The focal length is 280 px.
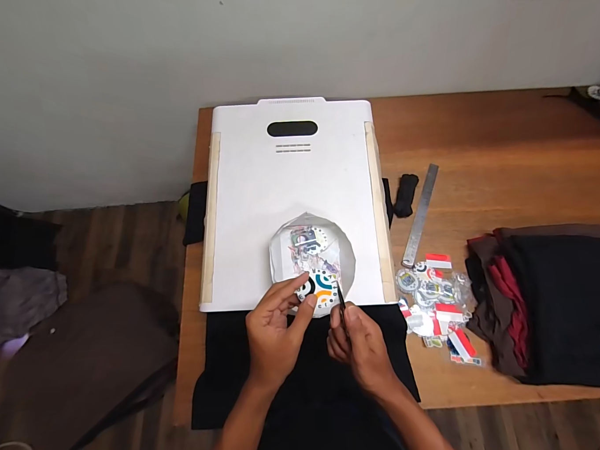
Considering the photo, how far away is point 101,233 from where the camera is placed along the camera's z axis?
65.48 inches

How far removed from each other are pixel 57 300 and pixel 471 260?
6.352 ft

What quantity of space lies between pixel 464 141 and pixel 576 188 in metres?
0.323

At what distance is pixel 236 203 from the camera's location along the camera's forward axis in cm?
63.5

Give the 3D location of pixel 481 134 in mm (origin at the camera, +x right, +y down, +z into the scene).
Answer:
(574, -287, 885)

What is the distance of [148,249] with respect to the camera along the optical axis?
5.300 feet

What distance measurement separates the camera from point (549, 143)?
33.76 inches

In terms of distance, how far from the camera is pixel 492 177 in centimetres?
82.4

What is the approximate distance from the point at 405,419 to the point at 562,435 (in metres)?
1.577

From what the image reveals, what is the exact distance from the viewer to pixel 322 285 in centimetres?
38.8

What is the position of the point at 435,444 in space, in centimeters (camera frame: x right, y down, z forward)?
(16.5, 26.9, 34.2)

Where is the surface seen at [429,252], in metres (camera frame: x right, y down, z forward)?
(0.351, 0.075, 0.760)

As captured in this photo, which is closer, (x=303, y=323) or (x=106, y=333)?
(x=303, y=323)

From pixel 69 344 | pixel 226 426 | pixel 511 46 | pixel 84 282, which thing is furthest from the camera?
pixel 84 282

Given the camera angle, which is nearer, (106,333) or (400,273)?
(400,273)

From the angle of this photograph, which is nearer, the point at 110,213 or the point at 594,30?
the point at 594,30

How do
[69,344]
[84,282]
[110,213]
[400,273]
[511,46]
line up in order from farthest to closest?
[110,213]
[84,282]
[69,344]
[511,46]
[400,273]

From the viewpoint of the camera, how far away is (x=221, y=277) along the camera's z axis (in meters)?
0.582

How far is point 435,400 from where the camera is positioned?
2.127 feet

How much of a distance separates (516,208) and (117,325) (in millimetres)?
1348

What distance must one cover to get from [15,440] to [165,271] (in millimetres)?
937

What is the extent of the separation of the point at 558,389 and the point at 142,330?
1.265 metres

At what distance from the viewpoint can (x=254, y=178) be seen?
0.653m
